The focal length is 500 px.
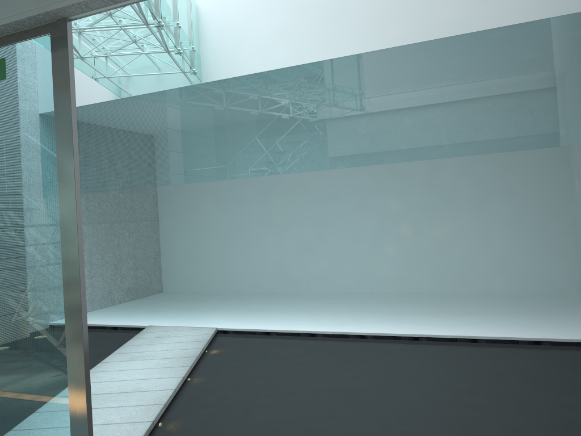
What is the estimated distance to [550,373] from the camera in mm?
3485

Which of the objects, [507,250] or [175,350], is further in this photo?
[507,250]

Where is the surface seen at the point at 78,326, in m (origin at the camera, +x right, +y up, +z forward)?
(-0.88, -0.52, 2.09)

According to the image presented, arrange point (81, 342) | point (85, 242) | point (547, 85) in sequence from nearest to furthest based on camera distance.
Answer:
point (81, 342), point (547, 85), point (85, 242)

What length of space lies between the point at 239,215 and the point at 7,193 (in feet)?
18.5

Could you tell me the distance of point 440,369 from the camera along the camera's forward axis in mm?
3735

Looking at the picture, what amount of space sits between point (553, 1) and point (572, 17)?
0.21 metres

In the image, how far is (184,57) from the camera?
464 cm

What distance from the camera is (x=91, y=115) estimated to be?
19.9ft

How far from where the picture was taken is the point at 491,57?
4343 millimetres

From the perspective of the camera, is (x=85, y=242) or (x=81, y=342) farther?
(x=85, y=242)

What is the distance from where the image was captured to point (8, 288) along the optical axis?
2256 mm

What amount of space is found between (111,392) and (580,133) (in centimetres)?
410

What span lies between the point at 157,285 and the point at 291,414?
5710mm

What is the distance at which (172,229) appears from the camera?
837cm

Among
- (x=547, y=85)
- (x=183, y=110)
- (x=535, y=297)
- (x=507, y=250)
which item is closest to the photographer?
(x=547, y=85)

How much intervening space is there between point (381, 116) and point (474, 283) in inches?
120

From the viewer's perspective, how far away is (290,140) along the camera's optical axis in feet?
16.6

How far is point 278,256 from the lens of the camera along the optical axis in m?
7.63

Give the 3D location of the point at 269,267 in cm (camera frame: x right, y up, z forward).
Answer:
(-32, -102, 768)

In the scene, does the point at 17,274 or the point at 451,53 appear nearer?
the point at 17,274

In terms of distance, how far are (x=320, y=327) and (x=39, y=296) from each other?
3350mm

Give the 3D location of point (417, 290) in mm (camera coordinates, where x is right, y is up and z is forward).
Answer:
(1722, -1227, 6828)
